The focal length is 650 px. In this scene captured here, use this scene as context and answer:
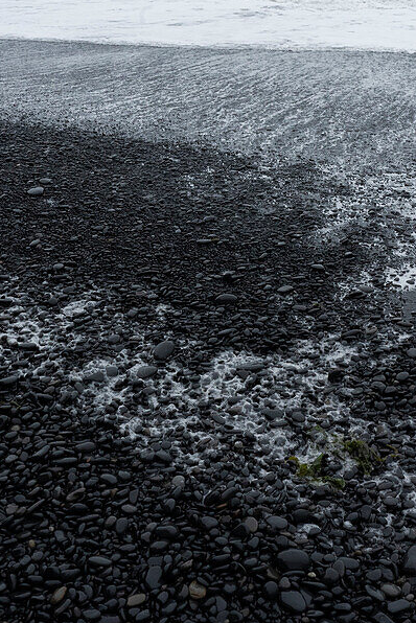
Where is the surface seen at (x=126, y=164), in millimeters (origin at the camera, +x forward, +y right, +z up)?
(7290, -923, 1684)

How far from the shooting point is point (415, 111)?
912 centimetres

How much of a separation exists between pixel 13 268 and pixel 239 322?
2.00 m

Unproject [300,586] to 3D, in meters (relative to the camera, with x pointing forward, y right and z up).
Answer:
(2.90, 0.40, -1.16)

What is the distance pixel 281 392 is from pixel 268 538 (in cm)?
109

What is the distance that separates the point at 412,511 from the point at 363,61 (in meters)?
10.9

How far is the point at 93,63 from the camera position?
1225cm

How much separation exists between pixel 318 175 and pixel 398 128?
7.33 feet

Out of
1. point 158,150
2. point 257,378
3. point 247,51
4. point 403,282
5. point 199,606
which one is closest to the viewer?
point 199,606

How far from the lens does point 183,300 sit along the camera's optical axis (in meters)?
4.90

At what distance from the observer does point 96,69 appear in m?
11.7

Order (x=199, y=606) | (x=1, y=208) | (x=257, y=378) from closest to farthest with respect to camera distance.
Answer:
(x=199, y=606) → (x=257, y=378) → (x=1, y=208)

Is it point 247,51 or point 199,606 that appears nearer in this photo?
point 199,606

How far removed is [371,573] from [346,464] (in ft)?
2.15

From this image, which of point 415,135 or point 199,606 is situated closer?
point 199,606

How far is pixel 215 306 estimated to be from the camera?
4.83 meters

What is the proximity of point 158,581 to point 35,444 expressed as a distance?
3.60 ft

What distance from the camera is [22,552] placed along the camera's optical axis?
305cm

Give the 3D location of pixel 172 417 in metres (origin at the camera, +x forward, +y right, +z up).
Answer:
(3.88, -0.20, -0.61)

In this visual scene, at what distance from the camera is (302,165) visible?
7.30 m

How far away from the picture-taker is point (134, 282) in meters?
5.13

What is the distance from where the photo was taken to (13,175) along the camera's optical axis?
23.0ft

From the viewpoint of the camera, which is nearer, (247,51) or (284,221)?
(284,221)
